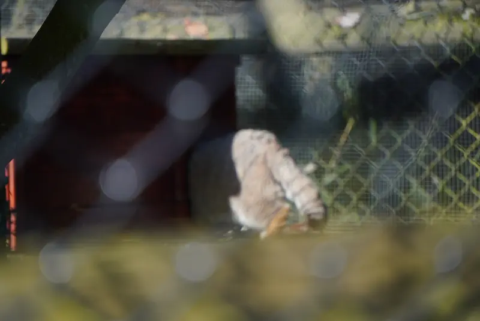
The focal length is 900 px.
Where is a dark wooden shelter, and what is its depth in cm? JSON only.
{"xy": [108, 137], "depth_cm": 227.0}
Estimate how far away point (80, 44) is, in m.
1.540
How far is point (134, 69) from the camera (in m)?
2.270
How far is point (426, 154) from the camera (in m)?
2.242
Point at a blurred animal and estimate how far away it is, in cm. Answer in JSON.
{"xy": [272, 186], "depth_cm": 226.8}
